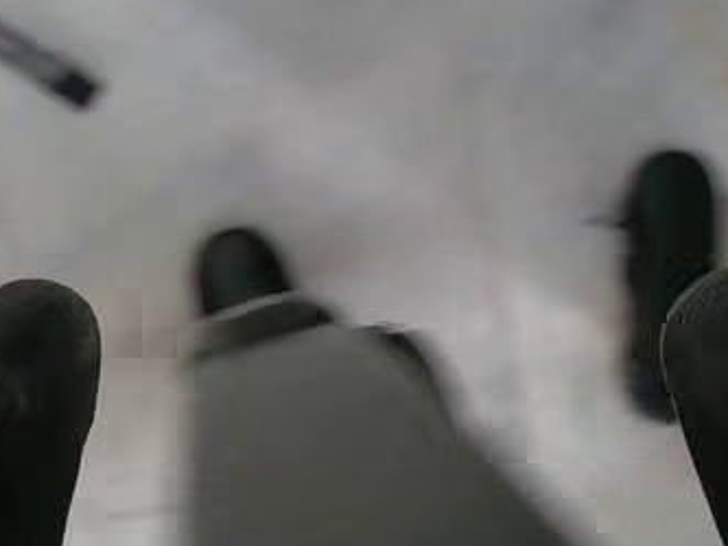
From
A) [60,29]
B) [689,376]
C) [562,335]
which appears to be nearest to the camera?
[689,376]

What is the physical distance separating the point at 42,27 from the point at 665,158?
0.41 metres

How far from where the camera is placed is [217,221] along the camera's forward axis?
0.57m

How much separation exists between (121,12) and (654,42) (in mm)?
345

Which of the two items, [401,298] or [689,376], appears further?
[401,298]

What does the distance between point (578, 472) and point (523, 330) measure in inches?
4.49

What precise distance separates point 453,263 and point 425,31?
15.2 centimetres

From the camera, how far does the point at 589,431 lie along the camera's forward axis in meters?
0.63

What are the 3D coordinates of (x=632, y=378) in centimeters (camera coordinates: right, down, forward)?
(18.8, 7.5, 62.3)

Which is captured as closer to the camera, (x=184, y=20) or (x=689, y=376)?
(x=689, y=376)

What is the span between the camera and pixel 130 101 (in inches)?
21.53

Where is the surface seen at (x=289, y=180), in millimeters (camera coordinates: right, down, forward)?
(-48, -59, 571)

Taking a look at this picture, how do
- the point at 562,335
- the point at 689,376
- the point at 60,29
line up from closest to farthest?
1. the point at 689,376
2. the point at 60,29
3. the point at 562,335

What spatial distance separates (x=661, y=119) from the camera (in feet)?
1.97

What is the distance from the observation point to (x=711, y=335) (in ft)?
0.31

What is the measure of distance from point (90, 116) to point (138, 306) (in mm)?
125

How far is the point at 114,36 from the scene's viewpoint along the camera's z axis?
539 millimetres

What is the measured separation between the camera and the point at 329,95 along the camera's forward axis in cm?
56.6

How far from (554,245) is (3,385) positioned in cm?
55.3

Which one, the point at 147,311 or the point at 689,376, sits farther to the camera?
the point at 147,311

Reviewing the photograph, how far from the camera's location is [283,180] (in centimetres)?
57.0

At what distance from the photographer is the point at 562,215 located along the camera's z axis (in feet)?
1.97

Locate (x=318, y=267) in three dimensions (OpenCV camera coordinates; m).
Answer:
(-0.030, -0.003, 0.583)
